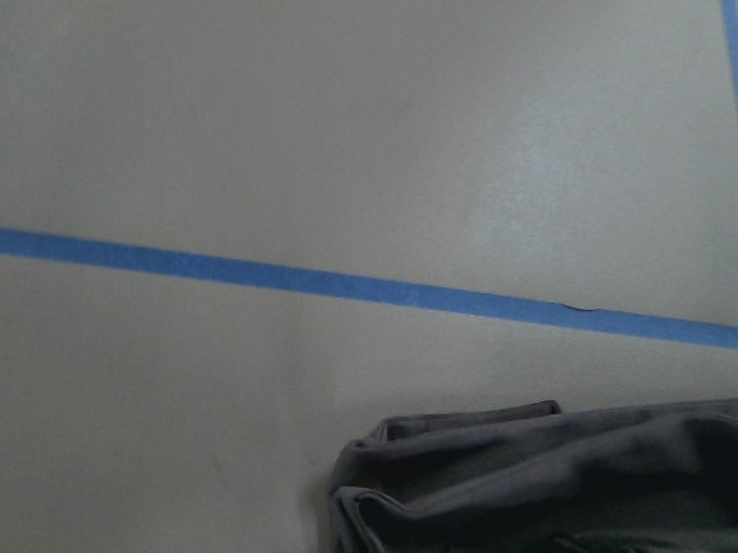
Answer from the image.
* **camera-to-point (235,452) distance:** 209 millimetres
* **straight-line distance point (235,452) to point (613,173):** 205 millimetres
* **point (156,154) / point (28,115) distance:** 54 millimetres
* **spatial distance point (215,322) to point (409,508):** 99 millimetres
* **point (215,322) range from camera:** 222 millimetres
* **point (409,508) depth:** 209 millimetres
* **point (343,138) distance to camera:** 256 millimetres
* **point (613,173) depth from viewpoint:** 271 millimetres
